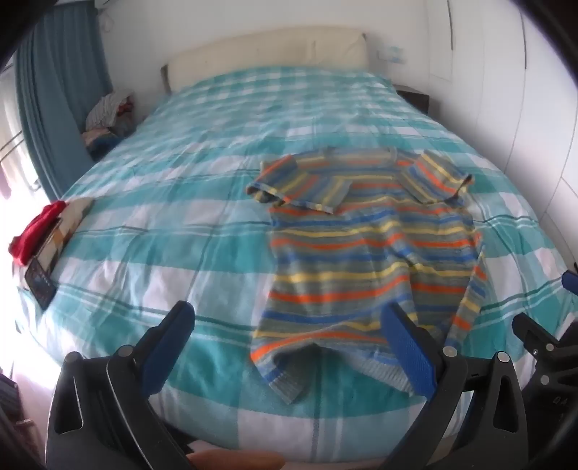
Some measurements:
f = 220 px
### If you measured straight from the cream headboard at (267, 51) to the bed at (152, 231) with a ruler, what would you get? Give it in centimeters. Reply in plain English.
Taking depth into account, the cream headboard at (267, 51) and the bed at (152, 231) are 162.6 centimeters apart.

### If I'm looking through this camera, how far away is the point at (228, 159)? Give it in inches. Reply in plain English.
Looking through the camera, the point at (228, 159) is about 21.0 inches away.

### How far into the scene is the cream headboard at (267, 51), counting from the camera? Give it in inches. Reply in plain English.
The distance from the camera to the cream headboard at (267, 51) is 48.1 inches.

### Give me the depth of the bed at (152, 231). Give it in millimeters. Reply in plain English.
The camera sees the bed at (152, 231) at a depth of 384 millimeters.

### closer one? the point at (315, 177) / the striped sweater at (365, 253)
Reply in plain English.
In the comparison between the point at (315, 177) and the striped sweater at (365, 253), the closer to the camera is the striped sweater at (365, 253).

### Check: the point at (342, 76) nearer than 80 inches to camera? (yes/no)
Yes.

